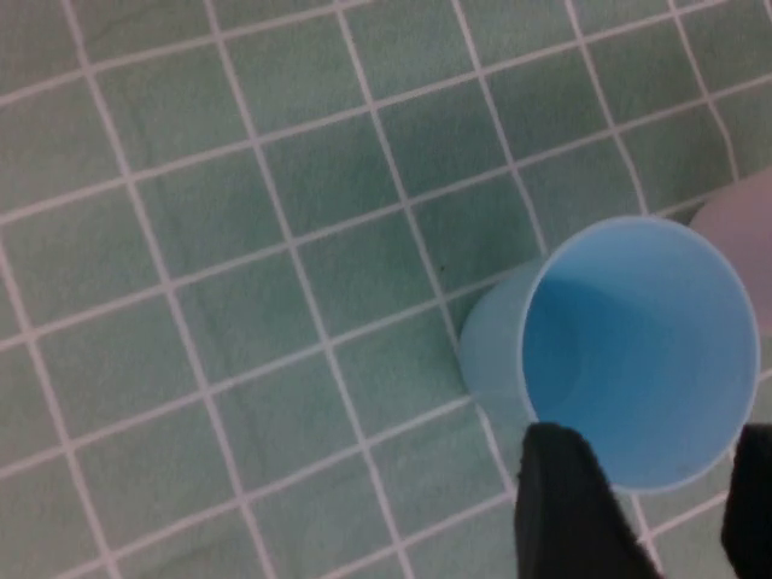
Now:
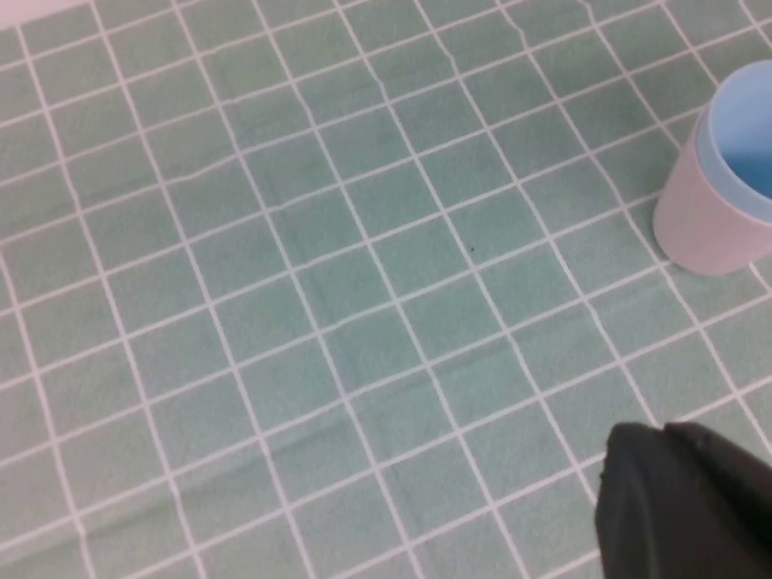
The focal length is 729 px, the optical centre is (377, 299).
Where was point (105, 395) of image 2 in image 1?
out of view
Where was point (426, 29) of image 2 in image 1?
out of view
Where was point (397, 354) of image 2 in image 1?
[305, 375]
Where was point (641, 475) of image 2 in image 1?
on the gripper
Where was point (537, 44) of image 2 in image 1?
out of view
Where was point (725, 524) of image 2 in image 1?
on the gripper
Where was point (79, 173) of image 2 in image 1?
out of view
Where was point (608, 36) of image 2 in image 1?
out of view
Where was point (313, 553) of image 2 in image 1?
out of view
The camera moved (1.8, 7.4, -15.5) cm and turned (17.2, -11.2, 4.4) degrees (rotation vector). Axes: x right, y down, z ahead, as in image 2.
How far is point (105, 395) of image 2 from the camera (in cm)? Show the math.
Same point in image 1: out of view, so can't triangulate
Depth ≈ 39.0 cm
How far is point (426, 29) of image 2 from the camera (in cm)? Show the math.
Same point in image 1: out of view, so can't triangulate
Depth ≈ 48.7 cm
